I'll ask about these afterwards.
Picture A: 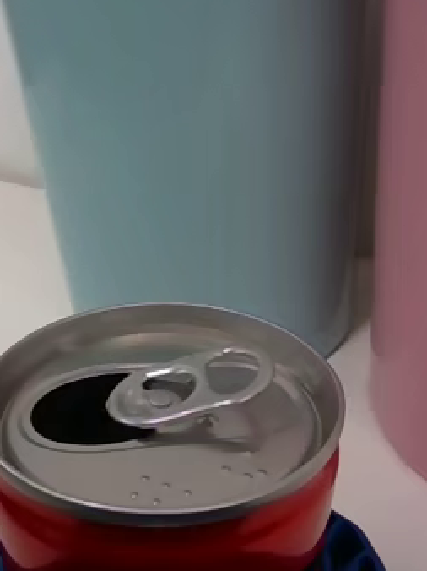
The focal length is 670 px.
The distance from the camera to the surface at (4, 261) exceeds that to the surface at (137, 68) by 20.5 cm.
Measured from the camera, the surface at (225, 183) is 25.2 cm away.
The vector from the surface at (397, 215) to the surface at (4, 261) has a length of 28.9 cm.
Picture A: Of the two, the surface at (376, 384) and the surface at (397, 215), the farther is the surface at (376, 384).
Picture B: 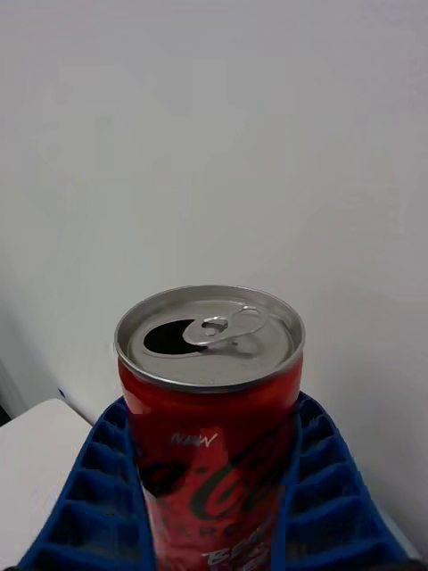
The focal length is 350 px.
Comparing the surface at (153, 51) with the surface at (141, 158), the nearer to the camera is the surface at (153, 51).
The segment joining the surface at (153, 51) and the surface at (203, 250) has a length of 12.0 cm.
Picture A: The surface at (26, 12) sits 23.8 cm from the camera.
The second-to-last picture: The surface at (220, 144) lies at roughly 24.4 cm from the camera.
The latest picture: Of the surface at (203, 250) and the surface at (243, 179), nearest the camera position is the surface at (243, 179).
